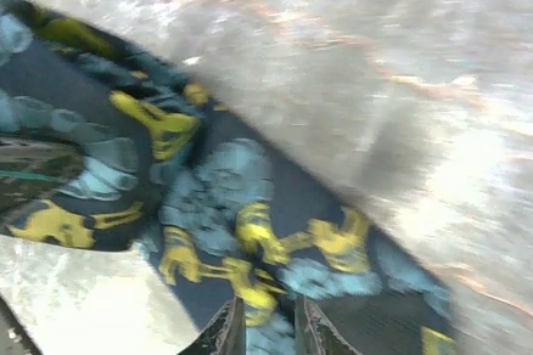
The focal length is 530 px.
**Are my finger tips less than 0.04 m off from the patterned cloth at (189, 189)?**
No.

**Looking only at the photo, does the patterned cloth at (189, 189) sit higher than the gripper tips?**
Yes.

